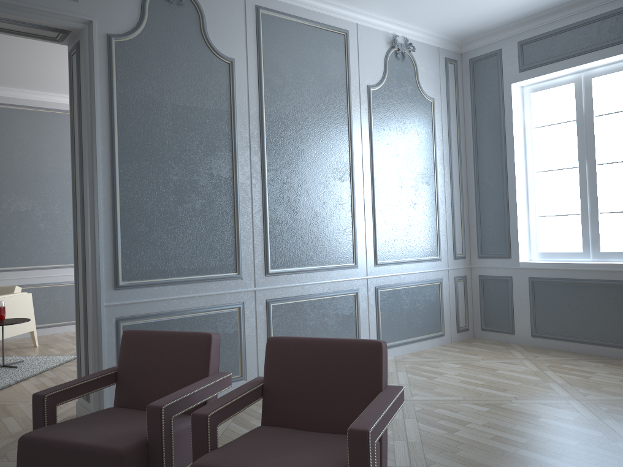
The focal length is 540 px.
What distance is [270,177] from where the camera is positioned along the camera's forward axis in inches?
146

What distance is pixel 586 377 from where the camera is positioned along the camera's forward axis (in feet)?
11.8

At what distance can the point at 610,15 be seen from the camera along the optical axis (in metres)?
4.02

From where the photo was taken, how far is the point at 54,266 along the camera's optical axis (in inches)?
245

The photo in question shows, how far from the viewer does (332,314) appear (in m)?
4.01

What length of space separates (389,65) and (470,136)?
3.66 ft

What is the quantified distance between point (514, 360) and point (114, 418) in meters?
3.10

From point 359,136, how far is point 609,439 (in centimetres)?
261

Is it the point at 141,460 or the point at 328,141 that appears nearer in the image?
the point at 141,460

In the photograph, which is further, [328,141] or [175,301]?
[328,141]

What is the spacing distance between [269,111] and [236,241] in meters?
0.94

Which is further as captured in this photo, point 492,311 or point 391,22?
point 492,311

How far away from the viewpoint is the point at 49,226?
6.21 metres

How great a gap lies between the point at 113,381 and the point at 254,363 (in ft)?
4.62

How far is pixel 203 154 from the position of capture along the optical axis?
3.40m

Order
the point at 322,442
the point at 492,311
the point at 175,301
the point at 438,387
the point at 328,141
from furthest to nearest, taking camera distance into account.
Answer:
1. the point at 492,311
2. the point at 328,141
3. the point at 438,387
4. the point at 175,301
5. the point at 322,442

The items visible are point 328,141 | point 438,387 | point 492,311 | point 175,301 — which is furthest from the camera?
point 492,311

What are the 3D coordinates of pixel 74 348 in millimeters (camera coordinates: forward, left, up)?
(5291, 2297, -1114)

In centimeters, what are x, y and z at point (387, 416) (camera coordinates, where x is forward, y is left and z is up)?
(167, -23, -56)

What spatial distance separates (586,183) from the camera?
4372mm

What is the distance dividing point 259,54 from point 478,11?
190 centimetres

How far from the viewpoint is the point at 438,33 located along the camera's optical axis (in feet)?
15.6

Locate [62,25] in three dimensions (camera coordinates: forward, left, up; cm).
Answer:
(292, 135, 113)
